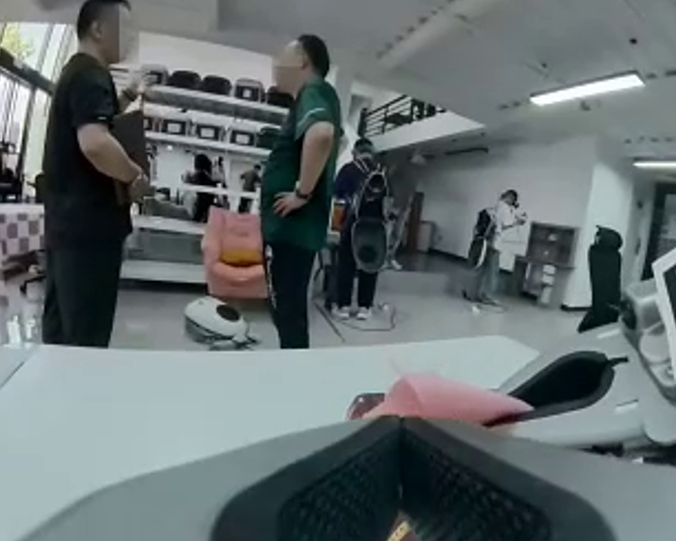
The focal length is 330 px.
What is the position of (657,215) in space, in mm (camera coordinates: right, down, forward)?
(5557, -936, 4189)

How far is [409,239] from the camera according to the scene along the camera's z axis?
6.112 metres

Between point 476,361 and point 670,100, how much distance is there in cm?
444.8

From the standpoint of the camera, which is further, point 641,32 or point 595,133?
point 595,133

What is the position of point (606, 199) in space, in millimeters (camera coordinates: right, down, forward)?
(4101, -1080, 4041)

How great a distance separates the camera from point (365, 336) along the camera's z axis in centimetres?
278.8

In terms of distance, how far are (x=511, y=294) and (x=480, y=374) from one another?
196.27 inches

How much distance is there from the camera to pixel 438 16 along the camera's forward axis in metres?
2.473

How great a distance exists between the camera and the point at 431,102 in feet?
13.336

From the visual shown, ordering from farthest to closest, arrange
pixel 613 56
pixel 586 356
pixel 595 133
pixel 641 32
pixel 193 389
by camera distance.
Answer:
1. pixel 595 133
2. pixel 613 56
3. pixel 641 32
4. pixel 193 389
5. pixel 586 356

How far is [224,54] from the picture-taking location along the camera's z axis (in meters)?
4.704

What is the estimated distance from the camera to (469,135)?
16.710 ft

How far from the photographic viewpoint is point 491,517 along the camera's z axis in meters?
0.071

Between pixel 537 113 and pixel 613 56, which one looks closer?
pixel 613 56

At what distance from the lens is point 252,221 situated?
3092 mm

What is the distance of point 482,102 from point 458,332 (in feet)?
11.164

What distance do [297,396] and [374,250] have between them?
2378 millimetres

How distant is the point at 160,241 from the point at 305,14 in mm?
3083

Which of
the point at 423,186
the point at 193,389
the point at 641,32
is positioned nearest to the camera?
the point at 193,389

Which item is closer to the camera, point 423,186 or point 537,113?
point 537,113

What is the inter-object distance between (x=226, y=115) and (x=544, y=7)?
10.540ft

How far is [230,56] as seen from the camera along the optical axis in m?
4.739

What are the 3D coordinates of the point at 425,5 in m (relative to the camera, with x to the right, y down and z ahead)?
(0.704, -2.391, 2.408)
